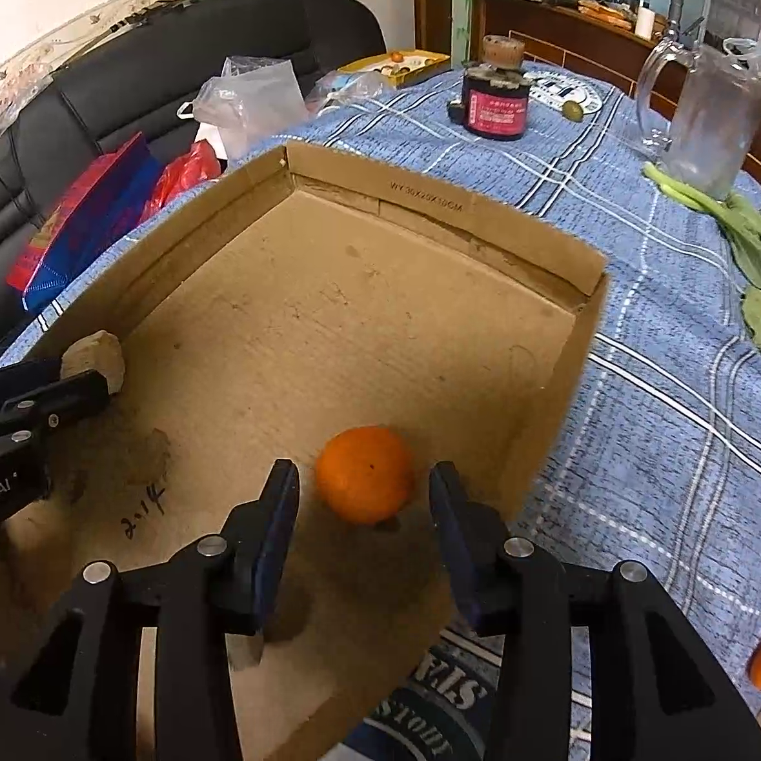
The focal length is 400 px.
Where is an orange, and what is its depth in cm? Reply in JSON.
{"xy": [366, 472], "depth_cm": 12.2}
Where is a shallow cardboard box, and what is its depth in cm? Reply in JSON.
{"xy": [432, 206], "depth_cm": 19.2}
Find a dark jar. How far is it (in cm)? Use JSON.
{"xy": [497, 97], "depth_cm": 24.6}
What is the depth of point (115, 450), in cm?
15.6
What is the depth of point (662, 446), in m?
0.143
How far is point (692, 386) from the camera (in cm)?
15.4
